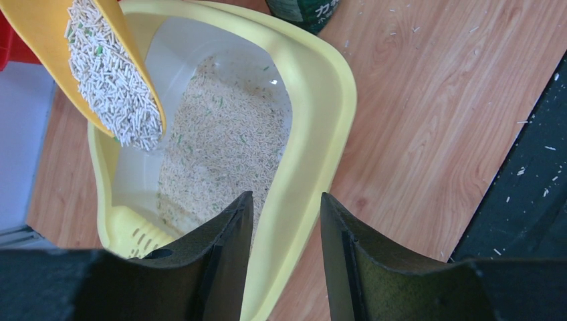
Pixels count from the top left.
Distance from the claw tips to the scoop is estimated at 18.6 centimetres.
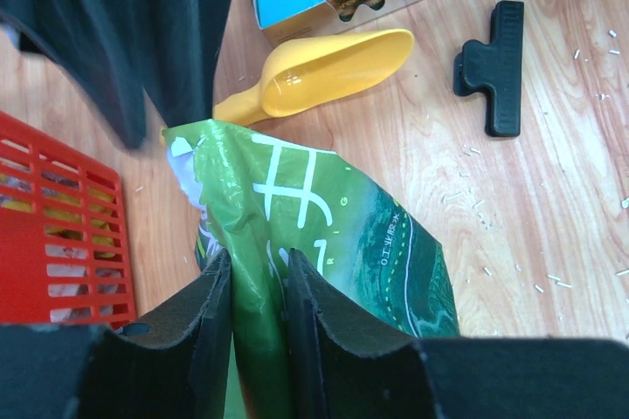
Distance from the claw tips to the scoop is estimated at 19.5 centimetres.
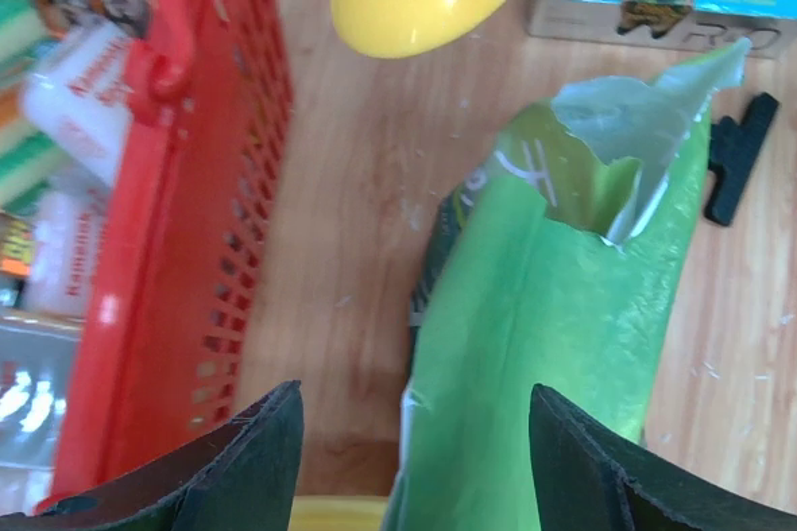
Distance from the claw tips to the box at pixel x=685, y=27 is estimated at 39.5 centimetres.
